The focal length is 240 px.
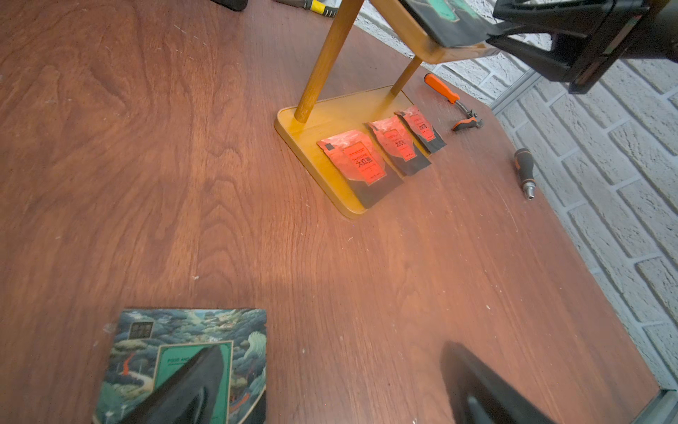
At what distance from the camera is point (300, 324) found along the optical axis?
0.578 ft

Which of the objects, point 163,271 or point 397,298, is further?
point 397,298

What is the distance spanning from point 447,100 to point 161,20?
563mm

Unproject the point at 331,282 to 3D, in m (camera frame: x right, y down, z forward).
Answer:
(-0.002, 0.052, 0.204)

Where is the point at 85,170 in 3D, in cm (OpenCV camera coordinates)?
(-16.4, -3.0, 15.7)

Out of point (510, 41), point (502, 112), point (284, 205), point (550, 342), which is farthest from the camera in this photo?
point (502, 112)

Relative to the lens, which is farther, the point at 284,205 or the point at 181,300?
the point at 284,205

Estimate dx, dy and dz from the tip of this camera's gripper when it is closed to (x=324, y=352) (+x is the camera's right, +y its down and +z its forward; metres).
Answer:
(-0.007, 0.042, 0.080)

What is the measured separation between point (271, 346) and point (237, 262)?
0.059 meters

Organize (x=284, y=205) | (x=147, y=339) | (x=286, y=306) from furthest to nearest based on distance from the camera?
(x=284, y=205) > (x=286, y=306) > (x=147, y=339)

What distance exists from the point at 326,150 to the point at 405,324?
18.1 centimetres

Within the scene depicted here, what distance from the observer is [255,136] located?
23.6 cm

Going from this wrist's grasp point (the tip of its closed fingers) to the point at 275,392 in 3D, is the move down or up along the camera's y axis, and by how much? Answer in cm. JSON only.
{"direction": "down", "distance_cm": 5.3}

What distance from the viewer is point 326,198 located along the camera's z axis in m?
0.244

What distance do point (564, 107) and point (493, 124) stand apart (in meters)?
0.172

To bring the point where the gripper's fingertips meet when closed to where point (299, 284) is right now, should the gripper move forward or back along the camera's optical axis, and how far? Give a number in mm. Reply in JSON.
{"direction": "forward", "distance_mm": 94}

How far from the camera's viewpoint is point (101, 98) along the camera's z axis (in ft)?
0.597

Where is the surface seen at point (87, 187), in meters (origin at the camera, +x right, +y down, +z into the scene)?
(-0.160, -0.019, 0.153)

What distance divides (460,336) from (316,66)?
0.947ft

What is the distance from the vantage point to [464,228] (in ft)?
1.138

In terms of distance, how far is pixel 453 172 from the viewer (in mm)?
409

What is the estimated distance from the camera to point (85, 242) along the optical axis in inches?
5.55

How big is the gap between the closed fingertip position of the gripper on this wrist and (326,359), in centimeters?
9.1

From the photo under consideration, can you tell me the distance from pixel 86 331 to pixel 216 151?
14.2 centimetres

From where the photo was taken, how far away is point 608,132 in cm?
55.5

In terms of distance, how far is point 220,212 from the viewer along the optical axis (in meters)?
0.186

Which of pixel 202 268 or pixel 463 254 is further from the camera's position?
pixel 463 254
